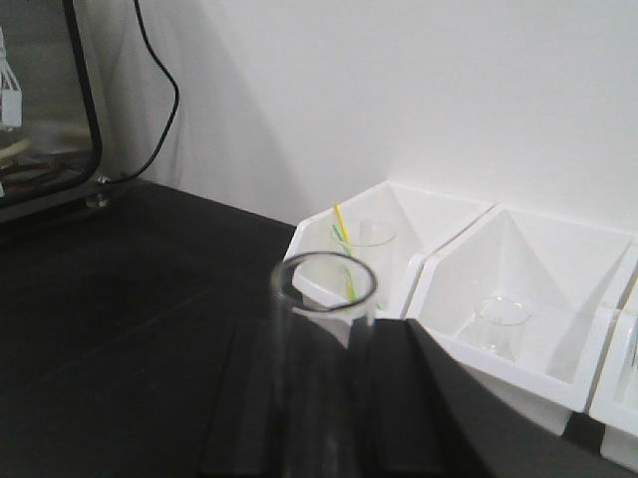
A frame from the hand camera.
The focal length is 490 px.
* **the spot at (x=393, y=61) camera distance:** 641mm.
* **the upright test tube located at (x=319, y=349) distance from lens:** 96mm.
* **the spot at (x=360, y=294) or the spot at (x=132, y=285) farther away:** The spot at (x=132, y=285).
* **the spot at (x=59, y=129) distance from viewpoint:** 856mm.
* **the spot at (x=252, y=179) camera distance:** 884mm.
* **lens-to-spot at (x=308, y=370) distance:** 95mm.
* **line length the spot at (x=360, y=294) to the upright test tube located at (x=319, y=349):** 18mm.
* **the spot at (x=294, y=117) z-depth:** 775mm.
